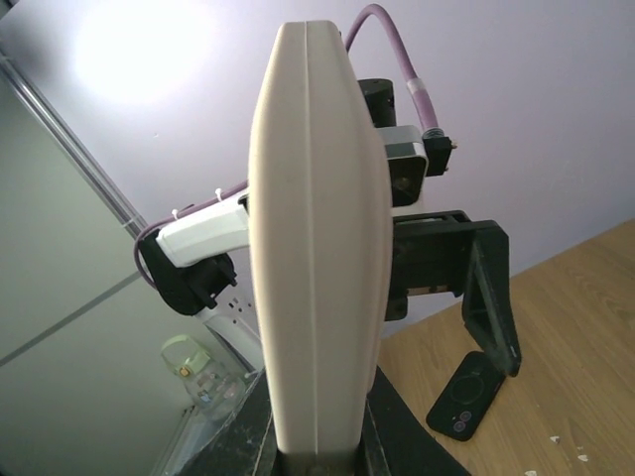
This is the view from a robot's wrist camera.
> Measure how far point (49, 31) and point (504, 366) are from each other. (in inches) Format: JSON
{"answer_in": 35.6}
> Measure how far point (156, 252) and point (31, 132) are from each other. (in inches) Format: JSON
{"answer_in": 21.5}
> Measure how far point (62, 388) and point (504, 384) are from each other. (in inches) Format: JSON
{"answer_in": 42.4}
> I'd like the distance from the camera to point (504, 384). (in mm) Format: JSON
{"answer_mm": 567}
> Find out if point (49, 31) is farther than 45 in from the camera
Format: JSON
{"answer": false}
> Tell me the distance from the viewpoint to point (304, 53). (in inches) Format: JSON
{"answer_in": 2.3}
